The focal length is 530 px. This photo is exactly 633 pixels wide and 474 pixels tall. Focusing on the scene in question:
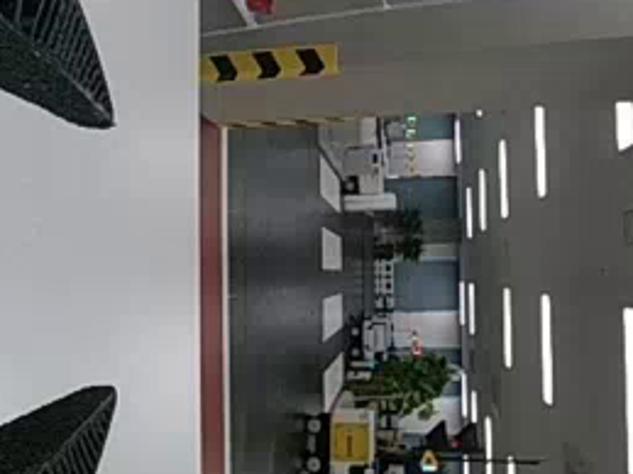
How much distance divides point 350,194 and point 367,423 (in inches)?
177.54

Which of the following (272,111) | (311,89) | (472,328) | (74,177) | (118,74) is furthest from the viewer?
(472,328)

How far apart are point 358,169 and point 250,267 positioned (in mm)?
5417

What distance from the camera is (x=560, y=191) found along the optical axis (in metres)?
5.589

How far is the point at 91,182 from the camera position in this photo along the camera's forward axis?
45.1 cm

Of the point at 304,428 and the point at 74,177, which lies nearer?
the point at 74,177

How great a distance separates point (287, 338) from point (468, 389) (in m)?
5.096

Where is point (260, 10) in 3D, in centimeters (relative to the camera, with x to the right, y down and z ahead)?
(-22.1, -89.0, 211.6)

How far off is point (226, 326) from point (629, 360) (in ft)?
9.477

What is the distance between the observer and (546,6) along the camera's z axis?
6.827ft

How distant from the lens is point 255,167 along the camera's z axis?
13.049 ft

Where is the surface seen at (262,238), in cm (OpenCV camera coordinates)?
(-41.3, 1.2, 410.9)

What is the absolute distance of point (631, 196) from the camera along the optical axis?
3.833 m

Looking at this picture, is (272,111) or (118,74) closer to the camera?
(118,74)

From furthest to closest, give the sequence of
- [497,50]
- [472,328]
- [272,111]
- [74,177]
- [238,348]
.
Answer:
[472,328]
[238,348]
[272,111]
[497,50]
[74,177]

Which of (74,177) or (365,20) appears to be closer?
(74,177)

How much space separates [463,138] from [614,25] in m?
6.833

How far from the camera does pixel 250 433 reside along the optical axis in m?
3.604

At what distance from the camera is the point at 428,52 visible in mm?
2162

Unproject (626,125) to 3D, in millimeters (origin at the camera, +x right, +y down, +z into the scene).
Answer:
(2250, -806, 3820)

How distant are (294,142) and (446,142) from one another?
4344mm

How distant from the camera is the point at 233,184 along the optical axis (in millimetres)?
3440

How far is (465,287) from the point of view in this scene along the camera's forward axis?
901.6cm
